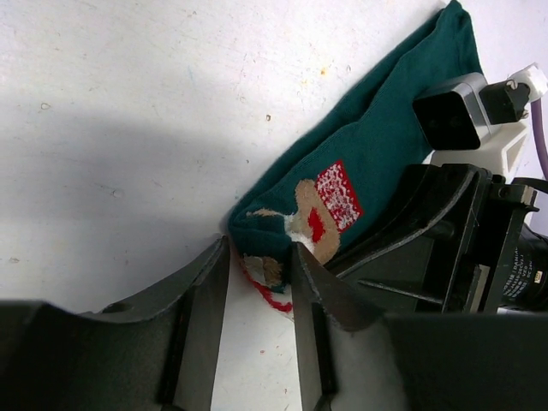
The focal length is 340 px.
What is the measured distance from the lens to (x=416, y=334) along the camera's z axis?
32mm

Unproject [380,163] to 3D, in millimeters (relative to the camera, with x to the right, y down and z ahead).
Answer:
(66, -27, 205)

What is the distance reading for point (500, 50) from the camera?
0.323 m

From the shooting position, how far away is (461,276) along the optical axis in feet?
0.594

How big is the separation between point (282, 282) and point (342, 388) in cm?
10.2

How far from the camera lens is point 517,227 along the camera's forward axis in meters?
0.181

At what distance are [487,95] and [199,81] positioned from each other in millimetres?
168

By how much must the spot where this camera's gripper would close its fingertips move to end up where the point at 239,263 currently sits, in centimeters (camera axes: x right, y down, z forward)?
(-1.0, 0.9, 1.3)

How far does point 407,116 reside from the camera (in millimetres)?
218

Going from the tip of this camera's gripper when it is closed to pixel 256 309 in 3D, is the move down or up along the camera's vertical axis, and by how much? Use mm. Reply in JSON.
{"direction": "down", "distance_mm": 36}

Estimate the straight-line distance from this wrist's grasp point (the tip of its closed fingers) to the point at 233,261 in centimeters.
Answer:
1.9

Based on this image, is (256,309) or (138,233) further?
(256,309)

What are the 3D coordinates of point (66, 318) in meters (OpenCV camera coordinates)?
(-0.024, 0.013, 0.039)

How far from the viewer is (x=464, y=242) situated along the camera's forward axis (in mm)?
183

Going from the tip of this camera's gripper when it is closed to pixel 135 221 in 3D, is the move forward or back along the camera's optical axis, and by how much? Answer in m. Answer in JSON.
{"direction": "back", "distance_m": 0.023}

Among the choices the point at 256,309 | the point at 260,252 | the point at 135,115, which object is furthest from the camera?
the point at 256,309

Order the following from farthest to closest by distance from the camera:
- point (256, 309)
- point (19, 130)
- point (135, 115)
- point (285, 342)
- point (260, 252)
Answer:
point (285, 342)
point (256, 309)
point (260, 252)
point (135, 115)
point (19, 130)

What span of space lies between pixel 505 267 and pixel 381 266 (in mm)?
67

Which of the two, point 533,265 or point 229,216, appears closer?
point 229,216

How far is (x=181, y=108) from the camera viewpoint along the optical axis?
12.9cm

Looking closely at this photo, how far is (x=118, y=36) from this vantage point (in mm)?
110

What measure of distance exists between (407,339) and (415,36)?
0.233 m

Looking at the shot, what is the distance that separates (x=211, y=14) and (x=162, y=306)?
0.363 feet

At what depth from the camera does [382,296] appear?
186 mm

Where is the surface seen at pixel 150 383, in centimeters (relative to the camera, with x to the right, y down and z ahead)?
(-2.3, 3.3, 6.3)

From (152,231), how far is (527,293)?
0.222 m

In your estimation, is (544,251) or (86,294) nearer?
(86,294)
